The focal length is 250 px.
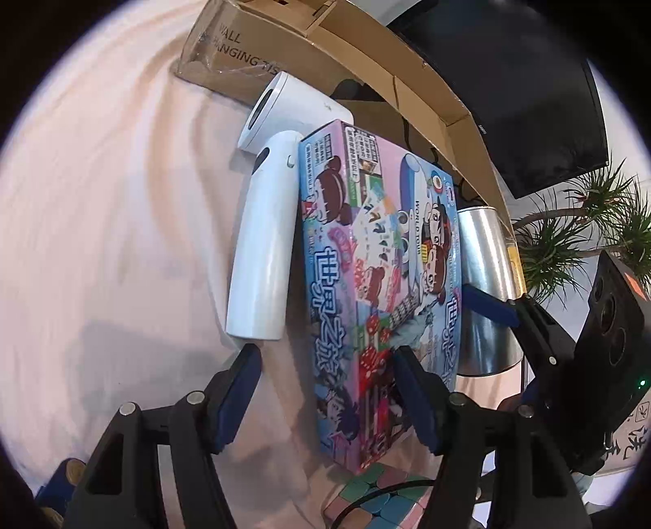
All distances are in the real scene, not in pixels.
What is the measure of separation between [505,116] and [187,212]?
3.832 feet

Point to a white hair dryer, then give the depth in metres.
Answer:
(265, 228), 0.110 metres

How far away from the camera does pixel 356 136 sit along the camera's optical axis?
3.95 inches

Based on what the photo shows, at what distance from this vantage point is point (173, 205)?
10.7 centimetres

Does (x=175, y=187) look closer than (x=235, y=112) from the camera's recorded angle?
Yes

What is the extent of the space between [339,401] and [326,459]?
56 mm

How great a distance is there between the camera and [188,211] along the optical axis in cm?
11.2

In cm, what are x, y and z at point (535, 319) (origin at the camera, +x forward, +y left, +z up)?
(11.5, -13.2, -2.6)

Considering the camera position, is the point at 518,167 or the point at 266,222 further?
the point at 518,167

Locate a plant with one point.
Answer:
(582, 228)

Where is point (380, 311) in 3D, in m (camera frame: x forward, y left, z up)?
(0.109, -0.024, -0.015)

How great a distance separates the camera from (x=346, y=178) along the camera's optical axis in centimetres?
9.8

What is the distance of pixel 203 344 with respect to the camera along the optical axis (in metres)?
0.105

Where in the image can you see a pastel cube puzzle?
(380, 501)

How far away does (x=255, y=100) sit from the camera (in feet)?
0.485

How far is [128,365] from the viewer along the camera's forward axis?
0.259 feet

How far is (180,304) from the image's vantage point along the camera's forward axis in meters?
0.101

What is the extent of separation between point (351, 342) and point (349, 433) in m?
0.051

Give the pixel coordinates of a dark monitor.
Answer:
(529, 102)

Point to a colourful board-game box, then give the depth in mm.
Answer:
(383, 285), 109 mm

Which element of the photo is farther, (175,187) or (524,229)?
(524,229)

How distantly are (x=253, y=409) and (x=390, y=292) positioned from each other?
3.56 inches
